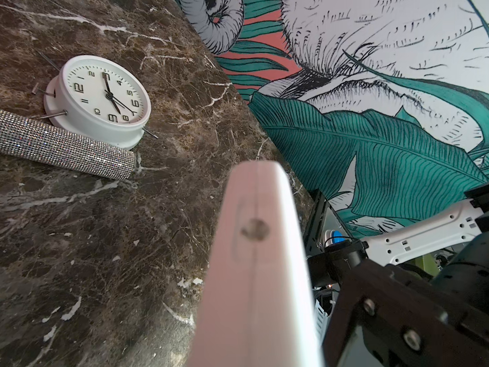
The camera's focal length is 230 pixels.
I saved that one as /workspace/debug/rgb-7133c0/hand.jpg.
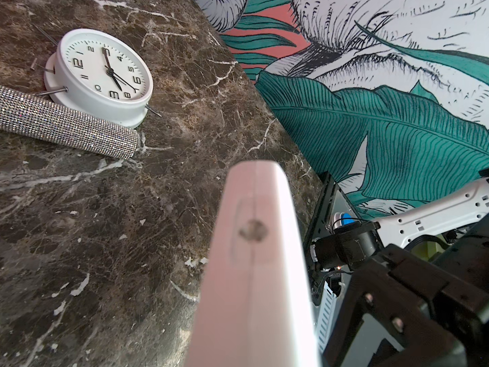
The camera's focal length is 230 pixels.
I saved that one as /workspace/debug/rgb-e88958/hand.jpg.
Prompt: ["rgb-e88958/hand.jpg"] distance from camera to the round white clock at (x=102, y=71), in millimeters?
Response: 302

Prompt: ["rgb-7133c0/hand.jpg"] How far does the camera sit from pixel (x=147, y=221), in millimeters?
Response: 327

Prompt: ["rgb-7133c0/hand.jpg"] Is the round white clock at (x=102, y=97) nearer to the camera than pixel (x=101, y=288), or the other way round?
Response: pixel (x=101, y=288)

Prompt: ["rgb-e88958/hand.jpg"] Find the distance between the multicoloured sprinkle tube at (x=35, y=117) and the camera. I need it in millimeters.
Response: 243

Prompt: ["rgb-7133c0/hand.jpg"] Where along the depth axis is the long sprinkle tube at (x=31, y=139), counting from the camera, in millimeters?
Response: 247

